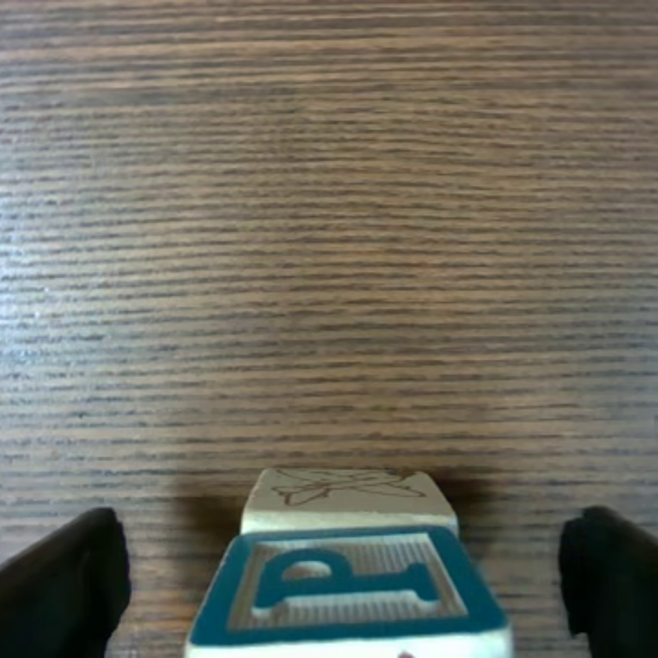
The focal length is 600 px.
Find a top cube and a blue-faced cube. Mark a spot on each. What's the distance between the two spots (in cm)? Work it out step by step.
Top cube: at (306, 499), depth ≈ 8.9 cm
Blue-faced cube: at (371, 593), depth ≈ 6.1 cm
Gap across the image ≈ 0.9 cm
Depth gap = 8.9 − 6.1 = 2.8 cm
Total distance = √(gap across the image² + depth gap²) = √(0.9² + 2.8²) = 2.9 cm
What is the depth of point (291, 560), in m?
0.07
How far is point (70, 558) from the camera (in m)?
0.08
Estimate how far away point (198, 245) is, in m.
0.11
